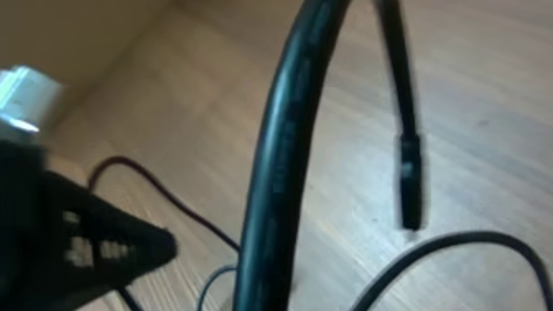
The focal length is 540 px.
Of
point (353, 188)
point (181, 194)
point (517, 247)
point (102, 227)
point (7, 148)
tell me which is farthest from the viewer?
point (181, 194)

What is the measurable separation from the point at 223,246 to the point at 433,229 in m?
0.215

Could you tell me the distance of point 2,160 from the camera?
225 mm

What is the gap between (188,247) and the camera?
57.7 cm

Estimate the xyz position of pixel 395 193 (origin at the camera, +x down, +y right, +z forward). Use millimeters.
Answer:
(35, 107, 492)

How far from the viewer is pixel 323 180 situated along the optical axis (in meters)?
0.537

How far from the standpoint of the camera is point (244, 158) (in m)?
0.603

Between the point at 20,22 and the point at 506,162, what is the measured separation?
0.641 metres

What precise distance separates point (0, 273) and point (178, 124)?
1.581ft

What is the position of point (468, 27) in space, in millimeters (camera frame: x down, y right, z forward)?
(-127, 190, 547)

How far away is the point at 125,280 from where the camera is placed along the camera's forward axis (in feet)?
0.863

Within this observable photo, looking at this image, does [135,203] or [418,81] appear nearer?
[418,81]

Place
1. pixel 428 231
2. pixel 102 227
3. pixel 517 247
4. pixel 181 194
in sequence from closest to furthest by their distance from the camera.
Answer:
1. pixel 102 227
2. pixel 517 247
3. pixel 428 231
4. pixel 181 194

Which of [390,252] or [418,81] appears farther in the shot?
[418,81]

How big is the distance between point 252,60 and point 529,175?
0.362 meters

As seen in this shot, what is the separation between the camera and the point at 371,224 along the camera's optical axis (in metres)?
0.488

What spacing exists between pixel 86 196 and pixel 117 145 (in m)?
0.488

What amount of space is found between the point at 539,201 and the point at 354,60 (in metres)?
0.250

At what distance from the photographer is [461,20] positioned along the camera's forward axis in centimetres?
55.5

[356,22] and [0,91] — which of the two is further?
[356,22]

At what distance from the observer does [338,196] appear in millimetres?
519

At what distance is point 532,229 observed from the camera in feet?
1.380

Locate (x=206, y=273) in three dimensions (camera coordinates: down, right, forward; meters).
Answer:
(0.123, -0.073, 0.548)
